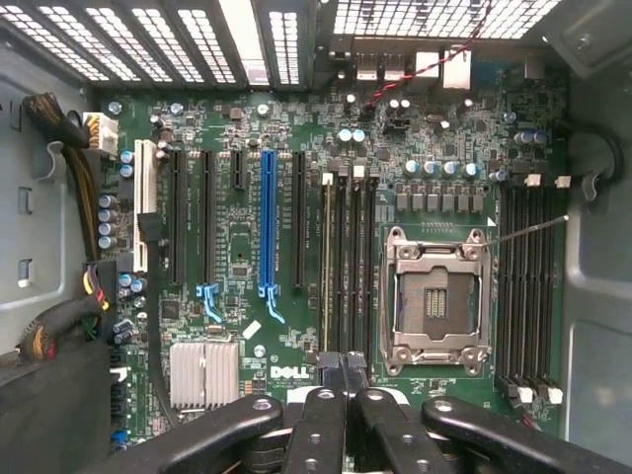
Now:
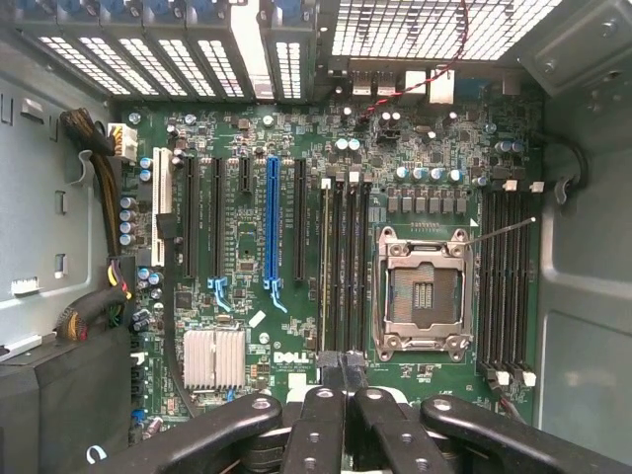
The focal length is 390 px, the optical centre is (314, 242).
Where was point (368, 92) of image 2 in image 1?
[374, 77]
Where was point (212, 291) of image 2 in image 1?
[202, 299]
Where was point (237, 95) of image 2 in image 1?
[228, 81]
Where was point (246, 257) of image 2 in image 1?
[239, 261]
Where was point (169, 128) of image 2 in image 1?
[153, 119]
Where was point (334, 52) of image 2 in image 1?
[336, 30]
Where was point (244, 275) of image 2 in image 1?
[237, 281]
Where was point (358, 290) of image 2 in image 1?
[364, 298]
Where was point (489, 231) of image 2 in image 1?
[508, 231]
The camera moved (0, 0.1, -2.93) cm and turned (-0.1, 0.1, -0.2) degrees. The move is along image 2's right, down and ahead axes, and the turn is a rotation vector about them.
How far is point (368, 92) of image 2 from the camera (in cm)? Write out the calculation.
Match in image 1: (374, 77)
Lens distortion: small
Without the rotation = (374, 77) rotated by (0.1, -0.1, 0.2) degrees = (374, 76)
Disparity in y = 76 - 92 = -16 px
Pixels from centre = 76 - 242 = -166 px
Depth = (focal length * move down - pixels from centre * move ahead) / disparity = (390 * 0.1 - (-166) * (-2.93)) / (-16) = (39 - 486.38) / (-16) = -447.38 / (-16) = 28.0 cm
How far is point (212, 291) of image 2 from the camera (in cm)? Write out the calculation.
Match in image 1: (202, 299)
Lens distortion: small
Without the rotation = (202, 299) rotated by (0.1, -0.1, 0.2) degrees = (201, 298)
Disparity in x = 201 - 212 = -11 px
Pixels from centre = 201 - 314 = -113 px
Depth = (focal length * move right - pixels from centre * move ahead) / disparity = (390 * 0 - (-113) * (-2.93)) / (-11) = (0 - 331.09) / (-11) = -331.09 / (-11) = 30.1 cm
